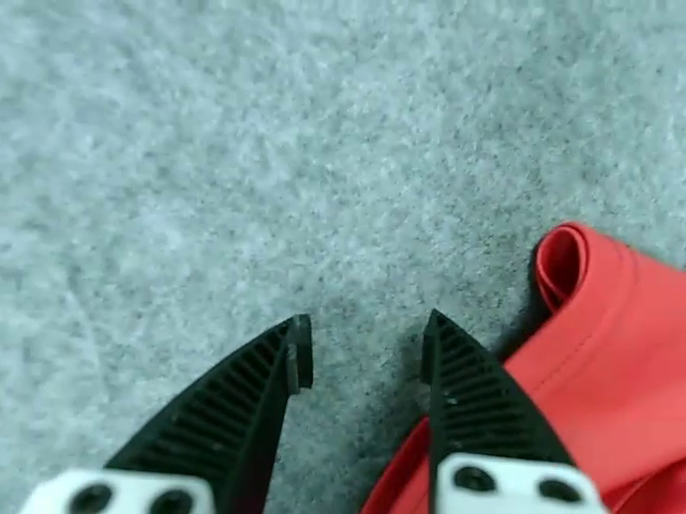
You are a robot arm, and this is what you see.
what is distance of the spot at pixel (128, 169) to the camera Answer: 10.7 cm.
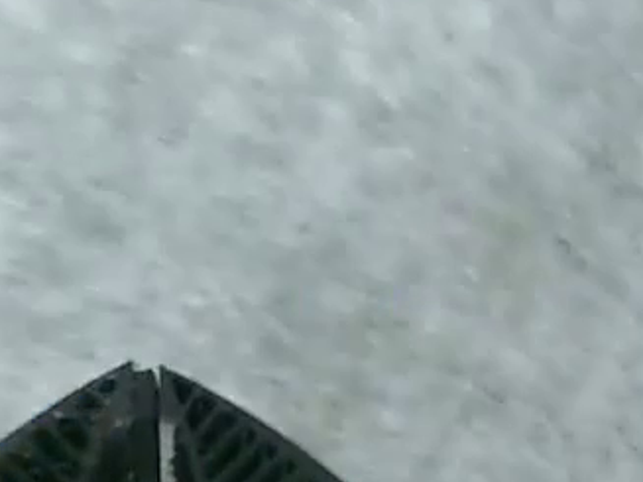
what is distance of the spot at pixel (105, 337) to the camera Answer: 16.3 cm.
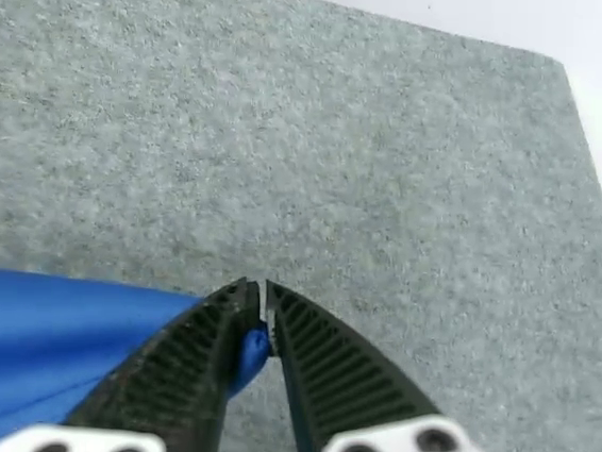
what is distance of the spot at pixel (79, 69) to the camera Answer: 22.4 cm.
